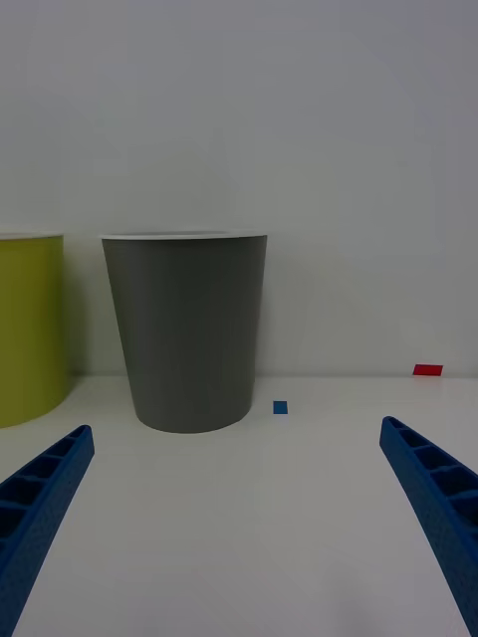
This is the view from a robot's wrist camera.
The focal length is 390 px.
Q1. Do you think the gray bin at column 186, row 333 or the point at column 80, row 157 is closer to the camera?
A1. The gray bin at column 186, row 333.

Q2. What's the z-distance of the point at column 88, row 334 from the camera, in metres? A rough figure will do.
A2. Roughly 0.62 m.

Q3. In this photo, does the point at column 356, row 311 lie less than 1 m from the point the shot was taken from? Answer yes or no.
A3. Yes.

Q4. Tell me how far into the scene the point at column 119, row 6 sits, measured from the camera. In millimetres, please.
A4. Roughly 483 mm.

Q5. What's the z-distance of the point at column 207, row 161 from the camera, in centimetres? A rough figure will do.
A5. Roughly 54 cm.

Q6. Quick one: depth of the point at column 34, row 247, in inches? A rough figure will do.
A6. Roughly 17 in.

